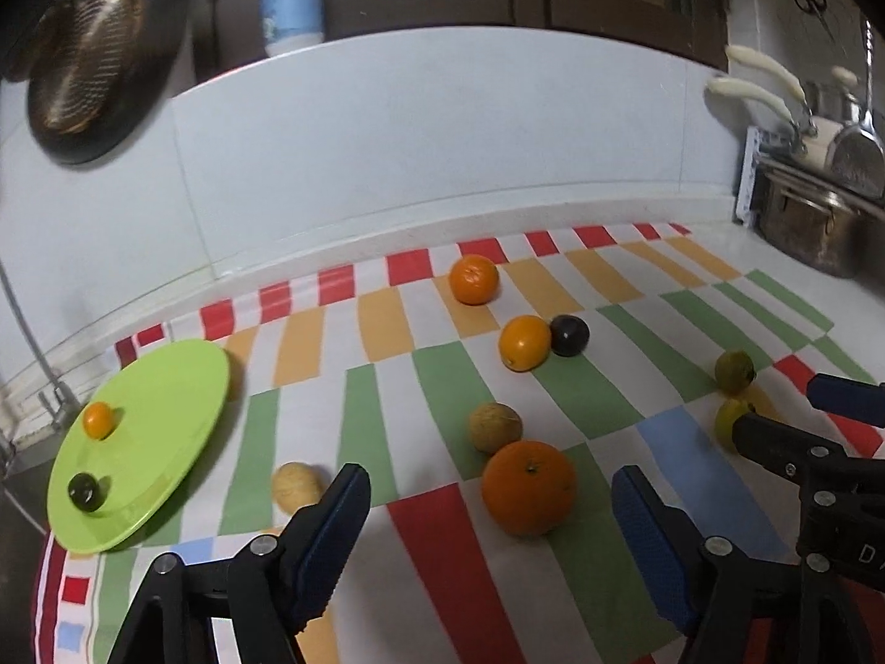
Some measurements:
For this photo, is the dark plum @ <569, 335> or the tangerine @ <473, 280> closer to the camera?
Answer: The dark plum.
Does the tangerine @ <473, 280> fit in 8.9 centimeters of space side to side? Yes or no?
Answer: Yes.
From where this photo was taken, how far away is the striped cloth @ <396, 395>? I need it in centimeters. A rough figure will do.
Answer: 23 centimeters.
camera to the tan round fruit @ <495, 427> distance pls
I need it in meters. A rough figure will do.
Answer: 0.18 meters.
